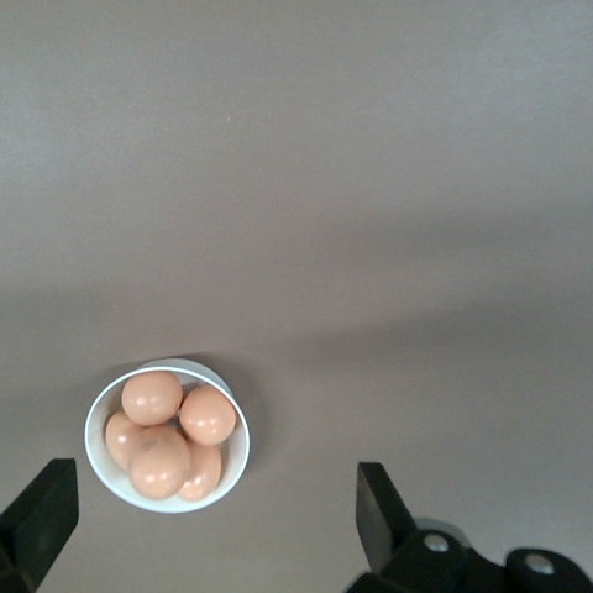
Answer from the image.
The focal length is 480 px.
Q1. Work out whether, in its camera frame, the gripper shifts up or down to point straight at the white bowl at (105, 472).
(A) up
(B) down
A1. (B) down

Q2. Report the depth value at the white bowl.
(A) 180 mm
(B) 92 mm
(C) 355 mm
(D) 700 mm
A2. (C) 355 mm

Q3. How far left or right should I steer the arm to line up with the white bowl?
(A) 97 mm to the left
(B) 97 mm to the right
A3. (A) 97 mm to the left

